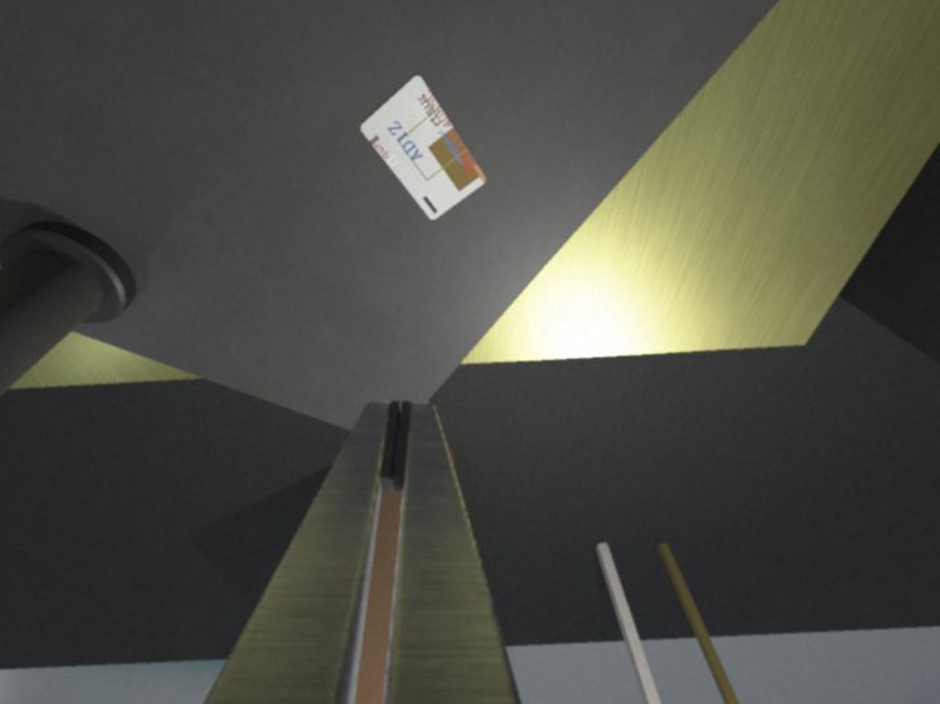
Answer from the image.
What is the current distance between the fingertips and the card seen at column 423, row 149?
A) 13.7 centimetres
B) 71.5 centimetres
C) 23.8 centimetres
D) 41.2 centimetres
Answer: C)
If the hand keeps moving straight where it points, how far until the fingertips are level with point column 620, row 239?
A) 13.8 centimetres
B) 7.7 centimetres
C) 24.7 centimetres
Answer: C)
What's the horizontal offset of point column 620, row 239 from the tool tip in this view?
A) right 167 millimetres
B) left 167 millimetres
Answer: A)
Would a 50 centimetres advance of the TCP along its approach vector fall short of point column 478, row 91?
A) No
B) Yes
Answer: A)
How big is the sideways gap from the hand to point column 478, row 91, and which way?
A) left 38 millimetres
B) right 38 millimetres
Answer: B)
